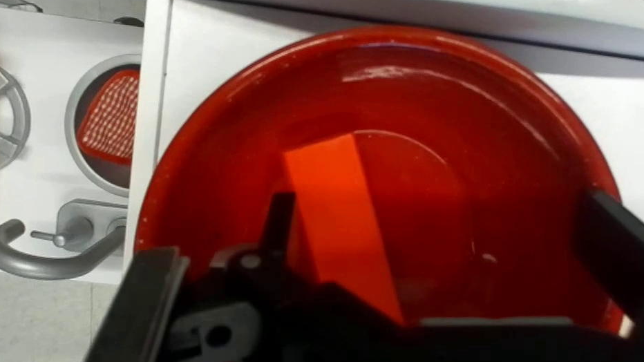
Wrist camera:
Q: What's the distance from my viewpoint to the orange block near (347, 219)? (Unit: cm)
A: 19.6
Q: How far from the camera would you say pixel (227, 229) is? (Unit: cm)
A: 20.0
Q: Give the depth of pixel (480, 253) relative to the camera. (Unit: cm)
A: 20.1
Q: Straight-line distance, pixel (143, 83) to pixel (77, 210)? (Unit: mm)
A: 445
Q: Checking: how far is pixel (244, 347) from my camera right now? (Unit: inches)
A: 4.6
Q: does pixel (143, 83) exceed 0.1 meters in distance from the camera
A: Yes
